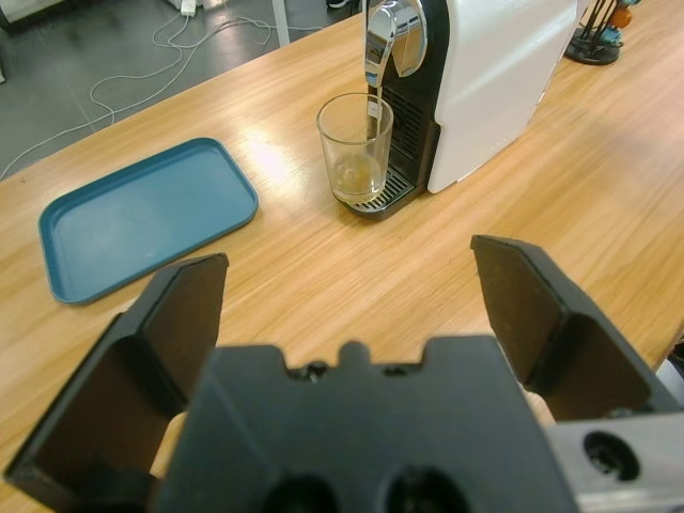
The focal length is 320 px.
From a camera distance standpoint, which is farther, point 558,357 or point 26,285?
point 26,285

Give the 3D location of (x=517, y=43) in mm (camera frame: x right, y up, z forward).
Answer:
(148, 205, 275)

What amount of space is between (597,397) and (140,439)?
10.2 cm

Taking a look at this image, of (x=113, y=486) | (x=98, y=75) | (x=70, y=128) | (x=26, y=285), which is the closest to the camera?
(x=113, y=486)

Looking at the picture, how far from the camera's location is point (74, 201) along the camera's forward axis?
1.298 ft

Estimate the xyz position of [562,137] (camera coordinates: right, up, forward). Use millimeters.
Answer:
(290, 190, 429)

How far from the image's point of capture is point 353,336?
309 mm

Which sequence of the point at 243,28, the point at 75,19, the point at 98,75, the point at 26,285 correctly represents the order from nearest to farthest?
the point at 26,285 < the point at 98,75 < the point at 243,28 < the point at 75,19

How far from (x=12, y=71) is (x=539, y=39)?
3.198 metres

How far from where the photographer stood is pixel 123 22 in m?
2.209

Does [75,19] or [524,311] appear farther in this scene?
[75,19]

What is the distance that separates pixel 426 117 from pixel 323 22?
2366mm

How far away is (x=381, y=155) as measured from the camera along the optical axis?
31.1cm

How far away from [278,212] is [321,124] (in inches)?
4.73

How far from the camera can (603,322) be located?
6.8 centimetres

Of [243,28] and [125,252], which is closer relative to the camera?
[125,252]

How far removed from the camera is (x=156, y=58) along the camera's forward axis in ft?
6.372

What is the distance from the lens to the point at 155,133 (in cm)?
46.1

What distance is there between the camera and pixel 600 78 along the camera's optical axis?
0.492 m

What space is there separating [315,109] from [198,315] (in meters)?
0.460

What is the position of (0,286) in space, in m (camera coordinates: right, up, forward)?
(-0.393, -0.011, 0.345)

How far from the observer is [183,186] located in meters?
0.406

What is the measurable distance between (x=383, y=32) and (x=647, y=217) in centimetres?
36.3
